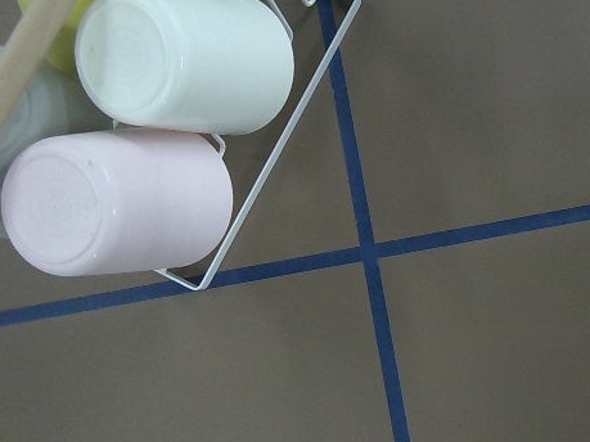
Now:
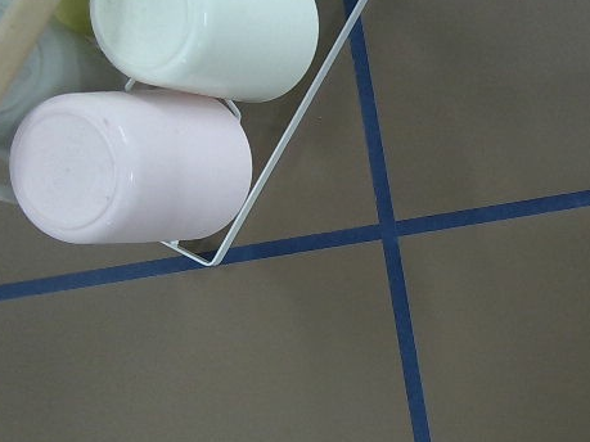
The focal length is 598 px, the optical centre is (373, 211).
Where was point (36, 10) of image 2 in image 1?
[24, 61]
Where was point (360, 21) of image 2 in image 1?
[339, 52]
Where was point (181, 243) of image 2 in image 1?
[170, 270]
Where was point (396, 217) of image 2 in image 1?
[376, 240]
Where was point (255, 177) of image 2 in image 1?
[237, 206]
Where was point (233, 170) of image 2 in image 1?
[212, 201]
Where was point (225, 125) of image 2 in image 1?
[205, 159]
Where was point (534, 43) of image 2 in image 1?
[505, 70]
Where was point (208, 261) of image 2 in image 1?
[196, 285]
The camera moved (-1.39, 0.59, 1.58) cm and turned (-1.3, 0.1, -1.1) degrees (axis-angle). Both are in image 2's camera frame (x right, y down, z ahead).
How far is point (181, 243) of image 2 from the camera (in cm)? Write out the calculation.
Same point in image 1: (170, 270)
Lens distortion: small
With the camera's turn undone = (170, 270) rotated by (1.3, -0.1, 1.1) degrees = (168, 252)
Disparity in x = 168 - 181 = -13 px
Pixels from centre = 168 - 373 = -205 px
Depth = (focal length * move right - pixels from centre * move ahead) / disparity = (598 * (-1.39) - (-205) * 1.58) / (-13) = (-831.22 - (-323.9)) / (-13) = -507.32 / (-13) = 39.0 cm
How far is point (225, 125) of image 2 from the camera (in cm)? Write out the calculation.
Same point in image 1: (205, 159)
Lens distortion: small
With the camera's turn undone = (205, 159) rotated by (1.3, -0.1, 1.1) degrees = (205, 142)
Disparity in x = 205 - 225 = -20 px
Pixels from centre = 205 - 373 = -168 px
Depth = (focal length * move right - pixels from centre * move ahead) / disparity = (598 * (-1.39) - (-168) * 1.58) / (-20) = (-831.22 - (-265.44)) / (-20) = -565.78 / (-20) = 28.3 cm
